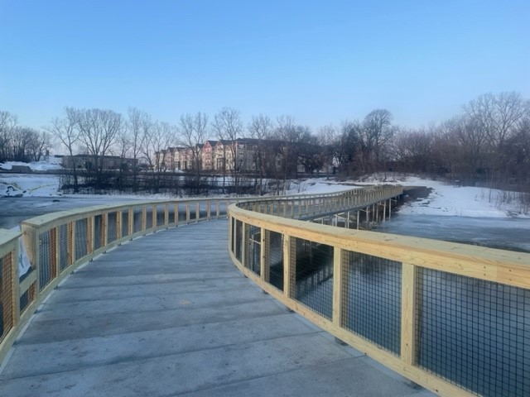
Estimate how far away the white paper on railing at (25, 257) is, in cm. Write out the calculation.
Opposite edges: (21, 237), (22, 277)
Physical size ≈ 36.9 cm
Apparent size = √((22 - 21)² + (277 - 237)²) = 40 px
Focal length ≈ 390 px
Depth = focal length × physical size / apparent size = 390 × 36.9 / 40 = 359.8 cm
